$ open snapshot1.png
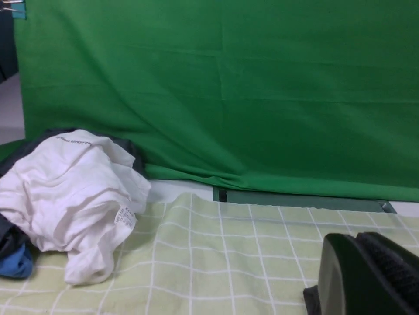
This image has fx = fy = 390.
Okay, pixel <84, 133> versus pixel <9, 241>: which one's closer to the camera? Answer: Pixel <9, 241>
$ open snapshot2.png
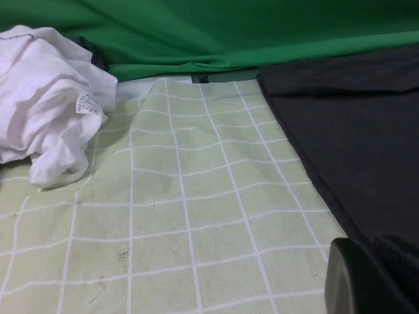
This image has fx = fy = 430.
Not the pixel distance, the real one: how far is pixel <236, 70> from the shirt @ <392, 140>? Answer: 10.3 inches
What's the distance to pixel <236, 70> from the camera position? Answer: 24.4 inches
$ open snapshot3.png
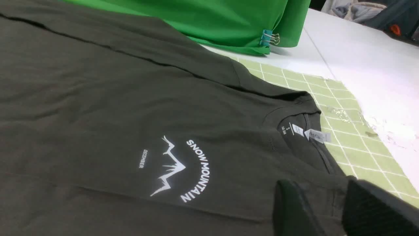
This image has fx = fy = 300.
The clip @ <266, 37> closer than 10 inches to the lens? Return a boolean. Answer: False
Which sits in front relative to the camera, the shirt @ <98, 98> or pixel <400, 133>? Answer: The shirt @ <98, 98>
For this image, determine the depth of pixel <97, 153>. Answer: 12.3 inches
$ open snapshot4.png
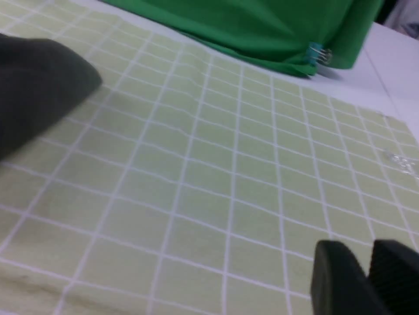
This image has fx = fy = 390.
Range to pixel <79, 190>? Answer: 12.2 inches
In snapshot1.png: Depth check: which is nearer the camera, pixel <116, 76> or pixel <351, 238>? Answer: Pixel <351, 238>
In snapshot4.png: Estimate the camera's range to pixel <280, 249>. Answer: 13.0 inches
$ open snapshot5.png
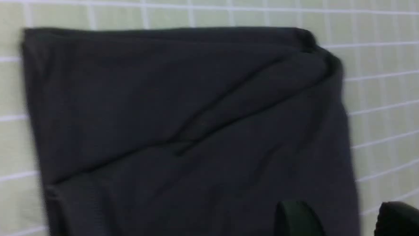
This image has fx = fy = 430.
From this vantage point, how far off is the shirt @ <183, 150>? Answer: 13.4 inches
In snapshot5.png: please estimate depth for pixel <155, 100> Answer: 13.7 inches
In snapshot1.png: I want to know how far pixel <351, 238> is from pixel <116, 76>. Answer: 21.8 inches
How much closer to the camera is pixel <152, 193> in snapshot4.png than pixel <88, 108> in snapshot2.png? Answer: 4.2 inches
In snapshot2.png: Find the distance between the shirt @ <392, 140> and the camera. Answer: 16.8 inches
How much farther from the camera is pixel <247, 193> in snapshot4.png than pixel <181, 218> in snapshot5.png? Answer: 2.2 inches
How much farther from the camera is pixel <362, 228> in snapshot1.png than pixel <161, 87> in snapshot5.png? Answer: 9.5 inches
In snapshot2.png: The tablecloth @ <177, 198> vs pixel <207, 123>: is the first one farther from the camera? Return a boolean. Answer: False
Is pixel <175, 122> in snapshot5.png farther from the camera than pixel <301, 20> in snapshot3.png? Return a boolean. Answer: False
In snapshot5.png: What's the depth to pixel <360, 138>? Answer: 21.1 inches
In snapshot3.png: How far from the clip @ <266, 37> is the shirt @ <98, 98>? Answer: 16.4 inches
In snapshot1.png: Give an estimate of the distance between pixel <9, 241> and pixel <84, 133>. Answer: 7.1 inches
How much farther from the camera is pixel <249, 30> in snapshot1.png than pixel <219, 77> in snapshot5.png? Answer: 7.5 inches
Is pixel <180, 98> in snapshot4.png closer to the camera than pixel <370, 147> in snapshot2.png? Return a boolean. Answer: False
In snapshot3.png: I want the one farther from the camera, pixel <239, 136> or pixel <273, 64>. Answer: Pixel <273, 64>
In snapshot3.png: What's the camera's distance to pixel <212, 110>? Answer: 17.4 inches
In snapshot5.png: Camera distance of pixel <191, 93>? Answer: 14.6 inches
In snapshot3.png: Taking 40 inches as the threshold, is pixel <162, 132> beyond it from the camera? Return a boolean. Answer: False
